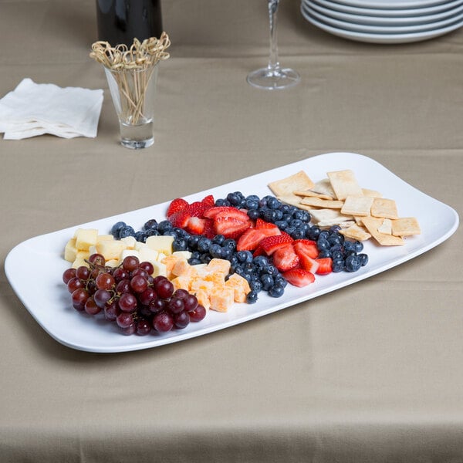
The distance between the lens and the wooden pick bundle is 1.34 m.
The distance from the camera to the spot at pixel column 352, row 84 comes out to 1.56 m.
Relative to the camera, the cheese and fruit platter @ column 224, row 255 sits at a depth of 1.15 m.
Between the square cracker @ column 291, row 184 and the spot at pixel column 458, row 366, the one closer to the camera is the spot at pixel column 458, row 366.
The picture puts the red strawberry slice @ column 226, row 213 at a depth of 1.20 m.
The cracker pile appears at a camera distance of 1.22 m.
Relative to the camera, the spot at pixel column 430, row 350 sits at a depth of 1.07 m.
